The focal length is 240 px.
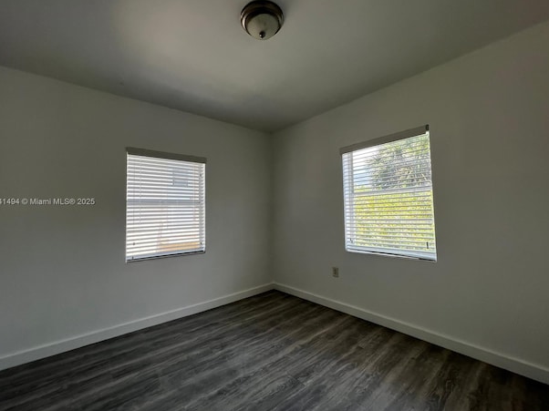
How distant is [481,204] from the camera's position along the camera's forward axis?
6.69 feet

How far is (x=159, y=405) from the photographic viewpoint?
159cm

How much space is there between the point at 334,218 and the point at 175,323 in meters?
2.27

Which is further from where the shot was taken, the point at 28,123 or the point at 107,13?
the point at 28,123

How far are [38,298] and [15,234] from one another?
1.95ft

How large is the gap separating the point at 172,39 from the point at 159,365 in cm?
260

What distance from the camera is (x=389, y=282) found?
2.59m

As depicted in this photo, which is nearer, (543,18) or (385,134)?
(543,18)

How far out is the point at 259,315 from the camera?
9.71 feet

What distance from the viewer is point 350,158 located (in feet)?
9.75

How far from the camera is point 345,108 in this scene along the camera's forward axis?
9.81ft

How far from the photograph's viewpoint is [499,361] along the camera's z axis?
1.94 metres

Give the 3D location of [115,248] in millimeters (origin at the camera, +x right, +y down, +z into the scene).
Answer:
(-1680, 449, 2526)

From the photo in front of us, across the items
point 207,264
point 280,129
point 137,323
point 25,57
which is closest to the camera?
point 25,57

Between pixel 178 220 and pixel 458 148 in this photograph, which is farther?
pixel 178 220

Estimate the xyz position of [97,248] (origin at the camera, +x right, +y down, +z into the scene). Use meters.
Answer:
(-1.80, 0.43, 2.42)

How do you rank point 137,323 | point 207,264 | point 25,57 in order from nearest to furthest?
point 25,57 → point 137,323 → point 207,264

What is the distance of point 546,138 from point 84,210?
12.8 ft

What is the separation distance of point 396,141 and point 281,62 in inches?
56.0

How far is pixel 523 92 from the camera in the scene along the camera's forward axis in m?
1.85

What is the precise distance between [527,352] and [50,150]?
4.27 metres

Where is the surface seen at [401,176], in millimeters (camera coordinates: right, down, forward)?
(1308, -304, 2519)

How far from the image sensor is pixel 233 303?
132 inches
